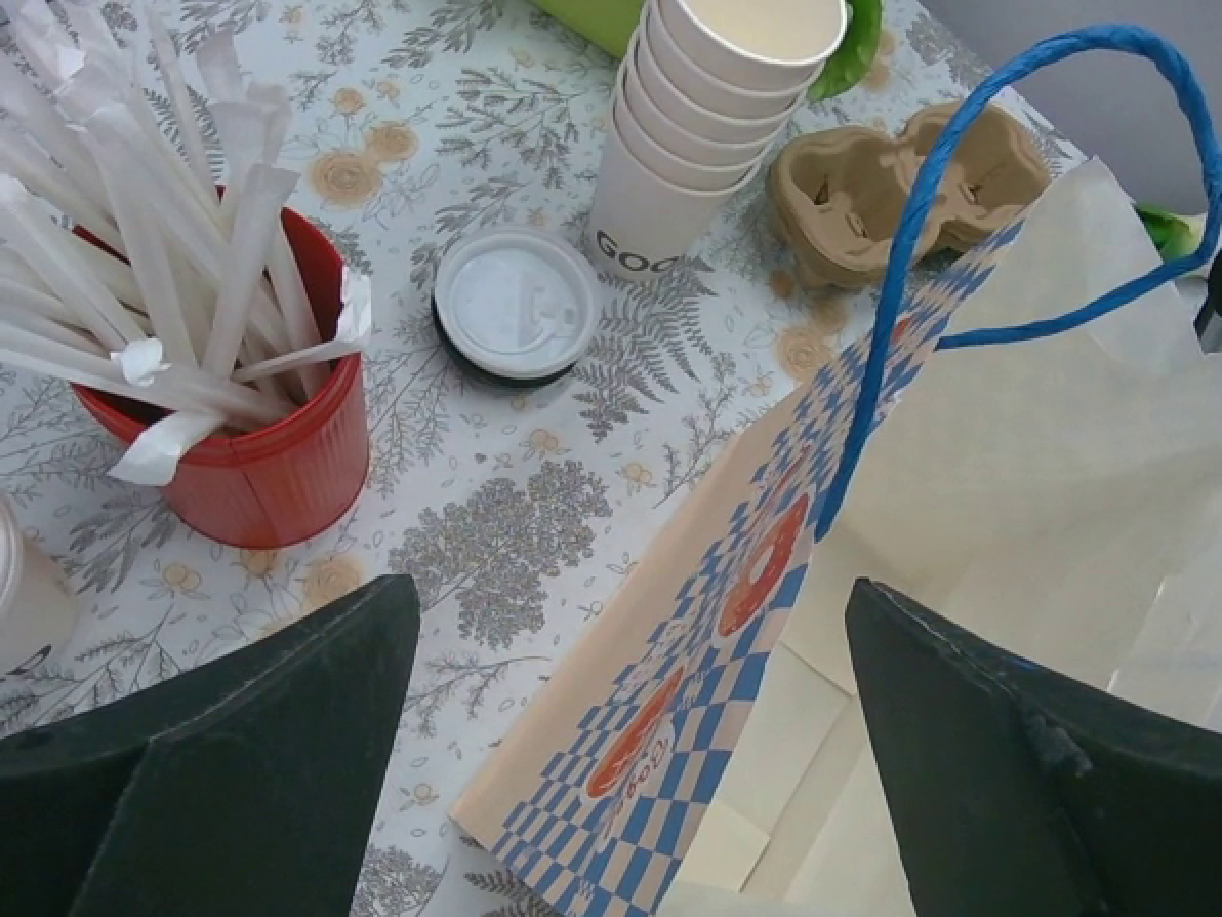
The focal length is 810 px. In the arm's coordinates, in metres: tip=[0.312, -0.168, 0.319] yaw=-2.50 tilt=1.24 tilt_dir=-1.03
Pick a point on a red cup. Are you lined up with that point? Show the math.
Red cup: at (271, 487)
Where the gripper would land, going straight down: (472, 722)
Error right in the picture ≈ -0.098 m
Error up in the picture ≈ 0.082 m
Picture right, in the arm's axes = (cos(yaw), sin(yaw)) = (cos(-2.50), sin(-2.50)) = (-0.801, -0.598)
Picture up, in the arm's axes = (-sin(yaw), cos(yaw)) = (0.598, -0.801)
Move = error right × picture right + error up × picture up = -0.098 × (-0.801, -0.598) + 0.082 × (0.598, -0.801) = (0.128, -0.007) m
Target = tip + move = (0.312, -0.168) + (0.128, -0.007) = (0.440, -0.175) m
Length of the move = √(0.128² + (-0.007)²) = 0.128 m
Lined up (within 0.02 m)? 0.128 ≥ 0.02, so no
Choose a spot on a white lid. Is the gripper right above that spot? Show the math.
White lid: at (517, 288)
Where the gripper would land, going straight down: (472, 722)
Error right in the picture ≈ 0.003 m
Error up in the picture ≈ 0.239 m
Picture right, in the arm's axes = (cos(yaw), sin(yaw)) = (cos(-2.50), sin(-2.50)) = (-0.801, -0.598)
Picture up, in the arm's axes = (-sin(yaw), cos(yaw)) = (0.598, -0.801)
Move = error right × picture right + error up × picture up = 0.003 × (-0.801, -0.598) + 0.239 × (0.598, -0.801) = (0.141, -0.193) m
Target = tip + move = (0.312, -0.168) + (0.141, -0.193) = (0.453, -0.361) m
Length of the move = √(0.141² + (-0.193)²) = 0.239 m
Lined up (within 0.02 m)? 0.239 ≥ 0.02, so no
